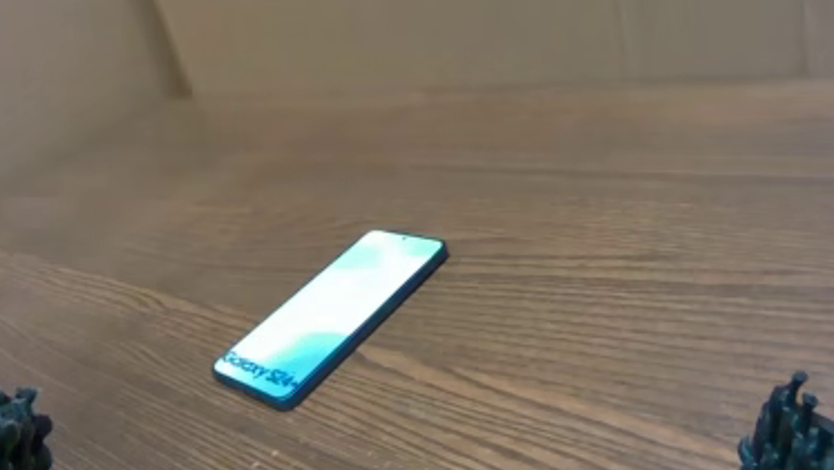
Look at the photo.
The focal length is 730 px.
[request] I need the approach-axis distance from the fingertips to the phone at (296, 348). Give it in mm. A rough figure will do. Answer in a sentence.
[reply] The approach depth from the fingertips to the phone at (296, 348) is about 278 mm.
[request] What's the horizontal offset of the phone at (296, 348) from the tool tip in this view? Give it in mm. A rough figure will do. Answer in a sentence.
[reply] The lateral move that lines the hand up with the phone at (296, 348) is 64 mm left.
